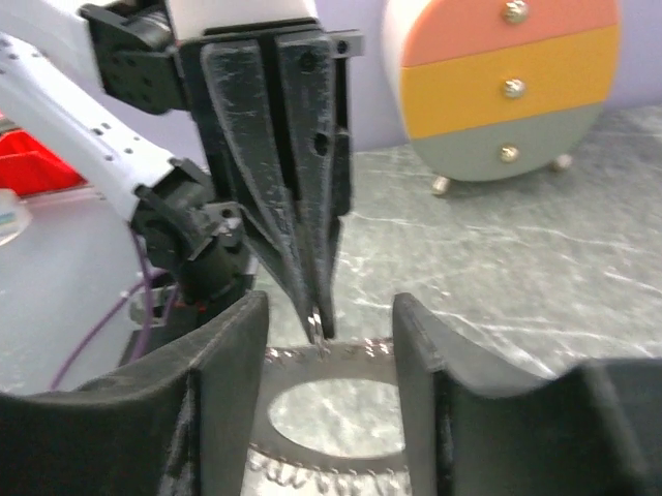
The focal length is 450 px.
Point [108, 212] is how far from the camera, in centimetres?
71.3
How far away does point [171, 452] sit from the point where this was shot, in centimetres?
6.9
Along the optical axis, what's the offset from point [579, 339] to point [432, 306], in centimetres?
6.2
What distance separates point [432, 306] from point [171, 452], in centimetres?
39.2
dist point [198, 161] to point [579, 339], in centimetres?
62.5
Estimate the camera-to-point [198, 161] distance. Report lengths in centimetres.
76.3
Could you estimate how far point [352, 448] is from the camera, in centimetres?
35.2
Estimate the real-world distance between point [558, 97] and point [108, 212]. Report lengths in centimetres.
64.9
